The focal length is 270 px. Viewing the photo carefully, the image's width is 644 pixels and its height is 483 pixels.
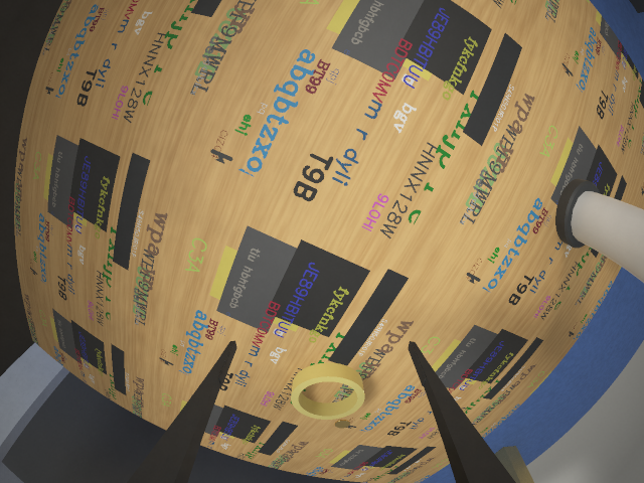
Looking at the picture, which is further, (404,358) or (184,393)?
(184,393)

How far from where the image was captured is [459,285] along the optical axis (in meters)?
0.28

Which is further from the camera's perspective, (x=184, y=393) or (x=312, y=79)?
(x=184, y=393)

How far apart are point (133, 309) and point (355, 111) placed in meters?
0.35

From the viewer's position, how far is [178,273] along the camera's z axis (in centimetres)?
27.7

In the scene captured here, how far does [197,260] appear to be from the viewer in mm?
272

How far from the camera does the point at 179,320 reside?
29.9 centimetres

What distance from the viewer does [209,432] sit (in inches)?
15.19

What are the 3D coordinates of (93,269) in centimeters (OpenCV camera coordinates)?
(-30.6, 3.7, 27.7)

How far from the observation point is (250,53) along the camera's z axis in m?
0.20

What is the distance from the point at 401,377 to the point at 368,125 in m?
0.31

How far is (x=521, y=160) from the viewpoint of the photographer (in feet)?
0.77

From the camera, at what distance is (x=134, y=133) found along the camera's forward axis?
0.23 m

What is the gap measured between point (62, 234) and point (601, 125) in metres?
0.76

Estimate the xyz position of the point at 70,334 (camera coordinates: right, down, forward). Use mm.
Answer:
(-443, 164, 321)

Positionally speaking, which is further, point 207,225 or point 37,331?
point 37,331

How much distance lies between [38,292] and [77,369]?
17.8 cm
